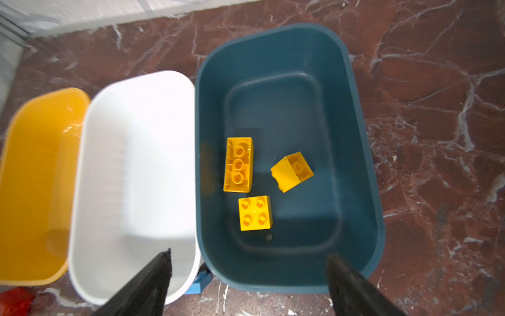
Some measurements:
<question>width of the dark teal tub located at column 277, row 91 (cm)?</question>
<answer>Around 16.3 cm, I'd say.</answer>
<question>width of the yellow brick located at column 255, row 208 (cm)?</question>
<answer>Around 3.4 cm, I'd say.</answer>
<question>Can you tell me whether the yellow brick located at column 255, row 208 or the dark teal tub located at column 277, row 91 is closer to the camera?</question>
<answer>The yellow brick, by the look of it.</answer>
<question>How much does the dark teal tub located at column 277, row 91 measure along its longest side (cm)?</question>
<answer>Probably 24.5 cm.</answer>
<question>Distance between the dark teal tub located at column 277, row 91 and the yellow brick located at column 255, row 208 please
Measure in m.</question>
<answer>Around 0.154 m.</answer>
